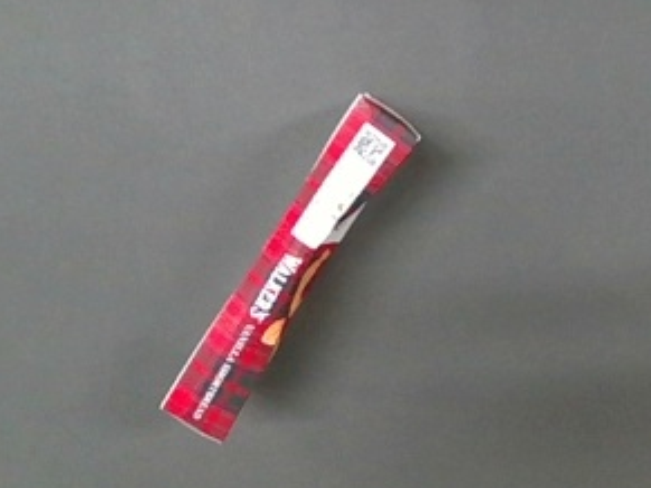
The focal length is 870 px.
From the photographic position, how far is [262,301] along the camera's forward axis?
19.67 inches

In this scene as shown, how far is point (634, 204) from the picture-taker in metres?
0.543

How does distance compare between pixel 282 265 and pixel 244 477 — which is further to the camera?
pixel 244 477

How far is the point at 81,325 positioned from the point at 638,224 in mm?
369

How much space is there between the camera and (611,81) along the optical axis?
0.531 metres

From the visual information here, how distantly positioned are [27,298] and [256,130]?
0.613 ft

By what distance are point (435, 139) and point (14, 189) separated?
271 mm

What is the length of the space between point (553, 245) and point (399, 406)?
0.148m

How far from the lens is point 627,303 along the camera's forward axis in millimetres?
556

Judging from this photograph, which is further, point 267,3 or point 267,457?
point 267,457

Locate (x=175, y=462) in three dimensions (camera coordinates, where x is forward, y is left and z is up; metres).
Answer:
(0.595, 0.100, -0.147)

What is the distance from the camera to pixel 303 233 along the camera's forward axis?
0.490 meters

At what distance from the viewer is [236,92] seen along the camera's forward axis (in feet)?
1.804

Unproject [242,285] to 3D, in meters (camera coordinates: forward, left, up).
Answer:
(0.531, 0.049, -0.025)

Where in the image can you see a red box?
(291, 267)

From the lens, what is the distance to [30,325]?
585mm

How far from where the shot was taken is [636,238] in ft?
1.796
